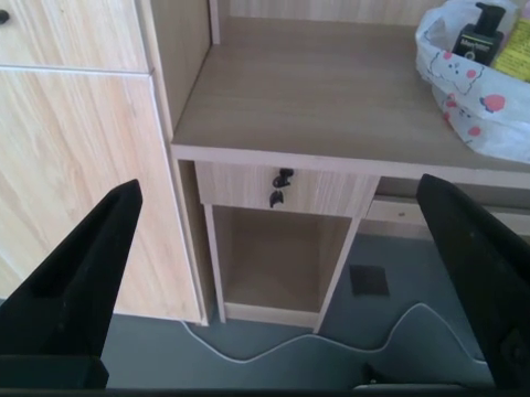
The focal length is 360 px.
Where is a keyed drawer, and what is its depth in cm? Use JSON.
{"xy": [324, 193], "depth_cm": 59.0}
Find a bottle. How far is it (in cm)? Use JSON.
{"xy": [478, 43], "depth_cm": 56.7}
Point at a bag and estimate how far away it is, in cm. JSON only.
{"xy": [522, 122], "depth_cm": 48.0}
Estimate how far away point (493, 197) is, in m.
0.585
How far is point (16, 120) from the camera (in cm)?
52.5
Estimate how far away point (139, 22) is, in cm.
40.7
